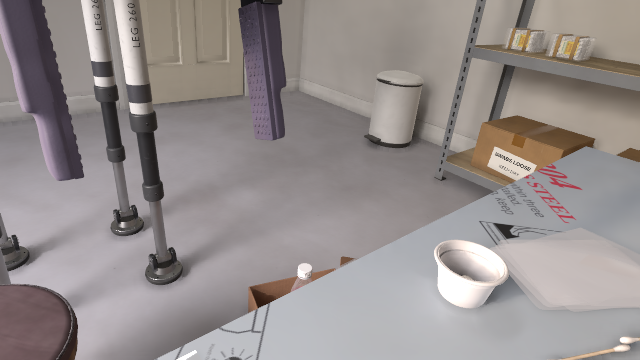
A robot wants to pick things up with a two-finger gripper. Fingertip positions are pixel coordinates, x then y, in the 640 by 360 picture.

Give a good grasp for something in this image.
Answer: [[415, 267], [515, 304]]

